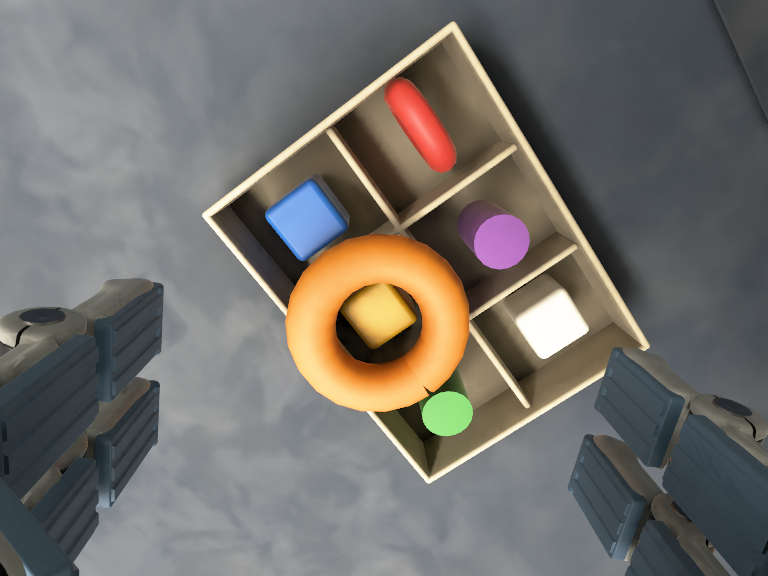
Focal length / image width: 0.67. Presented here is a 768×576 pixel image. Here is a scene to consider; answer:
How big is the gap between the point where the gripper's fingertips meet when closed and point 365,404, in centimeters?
7.0

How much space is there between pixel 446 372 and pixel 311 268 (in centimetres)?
6.9

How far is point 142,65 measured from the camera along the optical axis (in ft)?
0.711

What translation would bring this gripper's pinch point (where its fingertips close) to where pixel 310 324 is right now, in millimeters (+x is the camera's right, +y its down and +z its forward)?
(-28, -15, 54)

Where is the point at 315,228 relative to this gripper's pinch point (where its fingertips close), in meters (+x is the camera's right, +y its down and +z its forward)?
(-0.027, -0.054, 0.067)

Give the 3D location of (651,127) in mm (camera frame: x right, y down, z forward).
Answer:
(119, -71, 233)

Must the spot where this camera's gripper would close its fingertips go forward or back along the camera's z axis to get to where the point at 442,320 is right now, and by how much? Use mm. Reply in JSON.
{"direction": "forward", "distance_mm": 61}

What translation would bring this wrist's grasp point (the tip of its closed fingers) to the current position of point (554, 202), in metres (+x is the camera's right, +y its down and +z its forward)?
(0.069, -0.064, 0.066)

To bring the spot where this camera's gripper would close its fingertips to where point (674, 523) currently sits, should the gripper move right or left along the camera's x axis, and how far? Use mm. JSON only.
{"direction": "right", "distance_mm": 67}

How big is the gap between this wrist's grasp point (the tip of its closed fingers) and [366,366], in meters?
0.071

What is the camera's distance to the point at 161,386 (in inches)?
10.33

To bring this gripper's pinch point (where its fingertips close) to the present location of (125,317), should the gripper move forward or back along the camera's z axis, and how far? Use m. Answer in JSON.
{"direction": "back", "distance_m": 0.033}

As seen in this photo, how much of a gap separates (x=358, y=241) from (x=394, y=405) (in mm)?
69

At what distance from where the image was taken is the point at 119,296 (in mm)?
118

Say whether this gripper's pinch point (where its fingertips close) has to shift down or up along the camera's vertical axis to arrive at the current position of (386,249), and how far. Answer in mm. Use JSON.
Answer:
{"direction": "up", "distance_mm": 44}

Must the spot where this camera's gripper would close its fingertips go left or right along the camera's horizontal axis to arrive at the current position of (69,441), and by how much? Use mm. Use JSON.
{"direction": "left", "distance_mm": 57}

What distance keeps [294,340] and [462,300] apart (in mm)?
68

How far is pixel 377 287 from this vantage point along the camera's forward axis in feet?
0.727

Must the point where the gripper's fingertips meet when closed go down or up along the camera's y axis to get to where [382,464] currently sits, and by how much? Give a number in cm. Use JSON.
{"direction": "down", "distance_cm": 6.6}

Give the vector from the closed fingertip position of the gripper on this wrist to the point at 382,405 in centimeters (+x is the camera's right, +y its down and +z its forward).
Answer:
(0.0, 1.9, 6.8)
